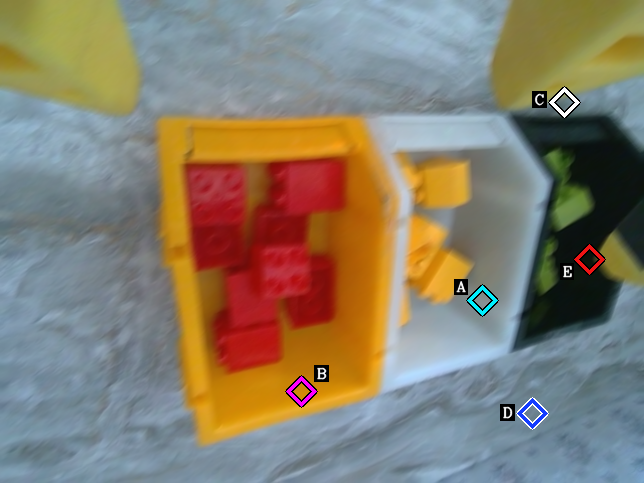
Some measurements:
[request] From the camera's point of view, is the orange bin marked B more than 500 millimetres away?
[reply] no
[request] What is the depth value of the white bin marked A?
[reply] about 319 millimetres
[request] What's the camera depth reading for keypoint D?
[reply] about 517 millimetres
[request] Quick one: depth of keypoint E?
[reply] about 354 millimetres
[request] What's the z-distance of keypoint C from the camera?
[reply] about 349 millimetres
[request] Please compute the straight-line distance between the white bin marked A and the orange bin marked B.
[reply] about 165 millimetres
